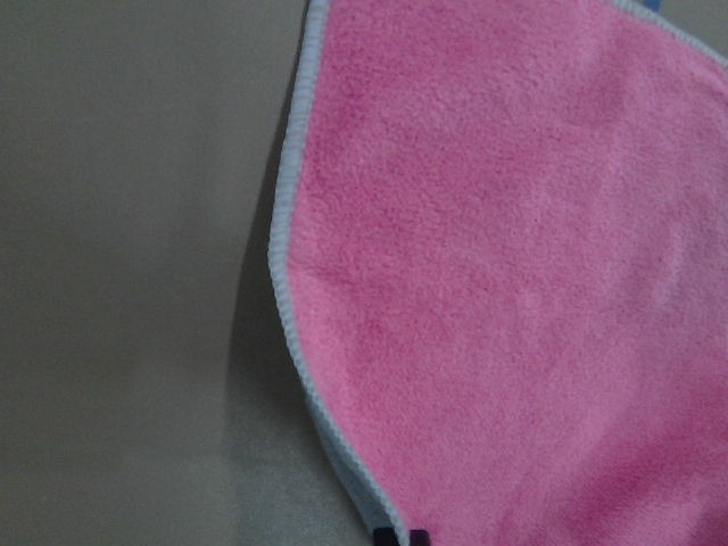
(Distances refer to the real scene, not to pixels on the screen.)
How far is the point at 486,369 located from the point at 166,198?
13.6cm

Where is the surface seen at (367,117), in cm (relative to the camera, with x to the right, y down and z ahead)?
(0.1, -5.7, 19.1)

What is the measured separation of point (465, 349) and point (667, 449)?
110mm

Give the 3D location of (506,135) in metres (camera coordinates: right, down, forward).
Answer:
(0.057, -0.056, 0.212)

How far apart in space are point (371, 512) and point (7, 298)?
0.133 m

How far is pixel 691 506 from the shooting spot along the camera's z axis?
0.231 m

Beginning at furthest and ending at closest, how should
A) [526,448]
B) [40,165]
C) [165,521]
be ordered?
[526,448] > [165,521] > [40,165]

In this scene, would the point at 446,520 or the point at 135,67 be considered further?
the point at 446,520

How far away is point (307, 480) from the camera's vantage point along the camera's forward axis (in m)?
0.199

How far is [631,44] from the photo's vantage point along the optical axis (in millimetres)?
231

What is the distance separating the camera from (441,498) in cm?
20.0

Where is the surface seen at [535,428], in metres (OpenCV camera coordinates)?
(0.072, 0.064, 0.222)

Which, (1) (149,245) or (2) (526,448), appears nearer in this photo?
(1) (149,245)

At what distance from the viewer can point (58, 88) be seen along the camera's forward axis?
0.504 ft

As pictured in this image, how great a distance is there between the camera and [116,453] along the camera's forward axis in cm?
17.3

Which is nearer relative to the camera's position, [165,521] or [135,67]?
[135,67]

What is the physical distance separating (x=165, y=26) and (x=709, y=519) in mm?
292

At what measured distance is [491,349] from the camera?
214 mm

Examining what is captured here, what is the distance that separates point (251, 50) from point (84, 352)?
0.111 meters

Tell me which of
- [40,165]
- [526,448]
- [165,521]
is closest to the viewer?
[40,165]

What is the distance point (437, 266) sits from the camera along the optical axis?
204 mm

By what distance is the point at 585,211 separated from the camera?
231 millimetres
